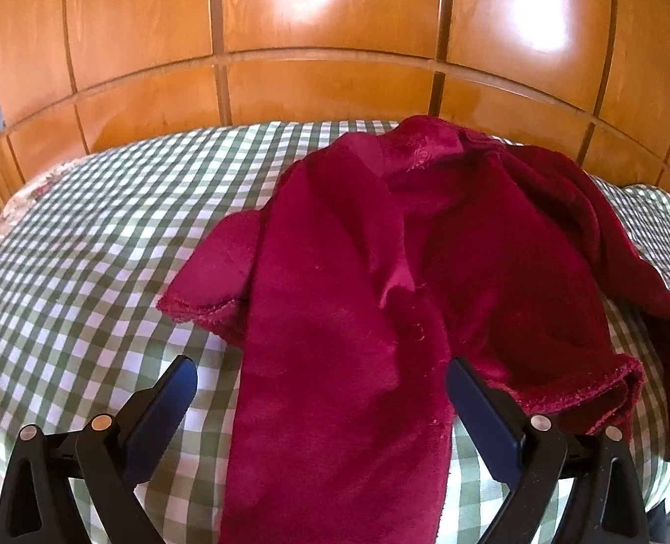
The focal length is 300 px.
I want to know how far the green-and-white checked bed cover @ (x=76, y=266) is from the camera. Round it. 22 centimeters
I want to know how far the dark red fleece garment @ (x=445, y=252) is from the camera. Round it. 24 centimeters
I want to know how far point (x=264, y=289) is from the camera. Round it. 17 centimeters
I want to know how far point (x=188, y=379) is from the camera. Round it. 9 centimeters
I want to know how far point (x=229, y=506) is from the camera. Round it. 11 centimeters
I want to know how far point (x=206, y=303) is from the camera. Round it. 16 centimeters
